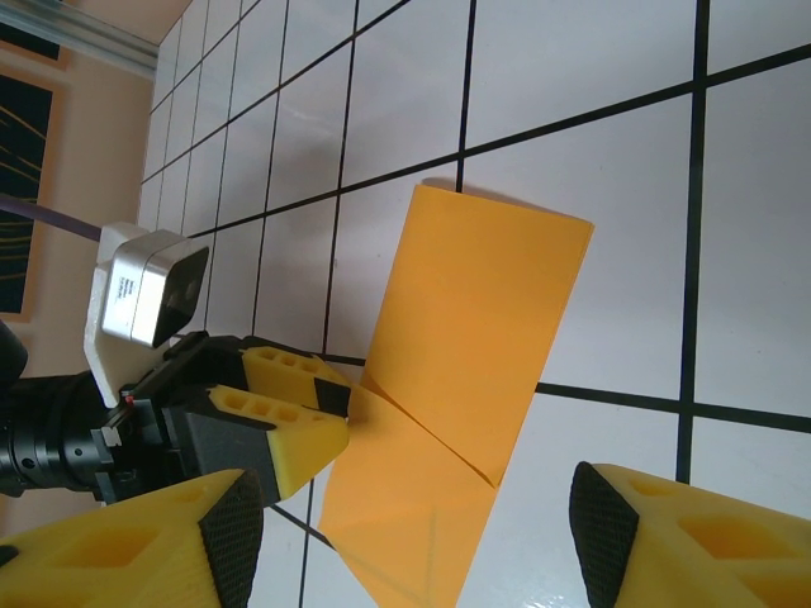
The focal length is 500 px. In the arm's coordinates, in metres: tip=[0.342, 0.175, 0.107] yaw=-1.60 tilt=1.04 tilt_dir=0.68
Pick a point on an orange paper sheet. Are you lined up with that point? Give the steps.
Orange paper sheet: pixel (485, 269)
Spot straight below the gripper: (643, 467)
Offset right in the image ≈ -0.054 m
Offset up in the image ≈ 0.078 m
Image right, in the arm's axes = (cos(yaw), sin(yaw)) = (cos(-1.60), sin(-1.60)) = (-0.029, -1.000)
Image up, in the arm's axes = (-sin(yaw), cos(yaw)) = (1.000, -0.029)
Move = offset right · image right + offset up · image up = -0.054 · (-0.029, -1.000) + 0.078 · (1.000, -0.029) = (0.080, 0.052) m
Target = tip + move = (0.342, 0.175) + (0.080, 0.052) = (0.422, 0.227) m
Distance to move = √(0.080² + 0.052²) = 0.095 m
Lined up (within 0.02 m)? 0.095 ≥ 0.02, so no
